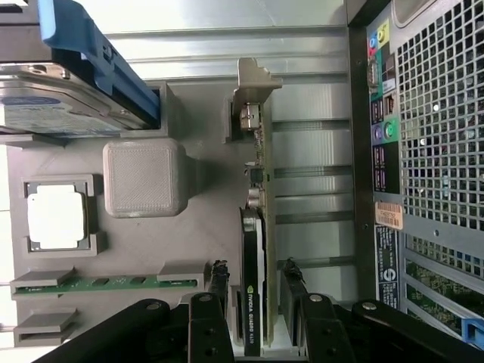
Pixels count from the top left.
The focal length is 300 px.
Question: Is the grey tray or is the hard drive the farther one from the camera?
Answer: The grey tray.

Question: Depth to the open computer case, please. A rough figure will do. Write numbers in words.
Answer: Seven inches.

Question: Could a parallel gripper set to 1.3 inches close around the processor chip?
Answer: Nope.

